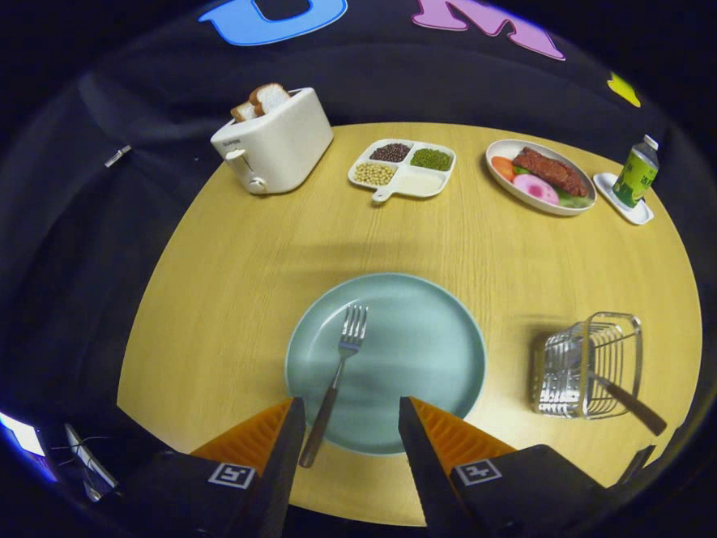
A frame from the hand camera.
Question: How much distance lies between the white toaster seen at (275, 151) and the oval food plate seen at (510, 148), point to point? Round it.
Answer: 16 inches

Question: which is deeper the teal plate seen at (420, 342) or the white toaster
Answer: the white toaster

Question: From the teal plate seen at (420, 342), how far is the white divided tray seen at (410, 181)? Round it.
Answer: 11 inches

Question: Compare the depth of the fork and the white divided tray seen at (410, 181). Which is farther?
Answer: the white divided tray

